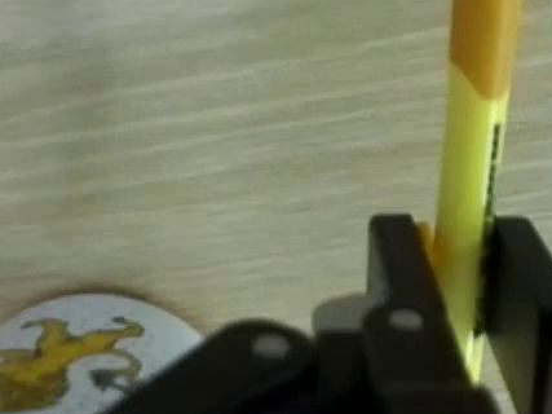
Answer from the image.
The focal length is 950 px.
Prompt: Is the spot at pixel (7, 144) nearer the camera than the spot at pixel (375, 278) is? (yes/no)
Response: no

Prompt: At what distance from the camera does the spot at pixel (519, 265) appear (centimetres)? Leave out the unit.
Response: 14.8

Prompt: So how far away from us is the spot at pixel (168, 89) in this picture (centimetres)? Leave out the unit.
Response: 23.0

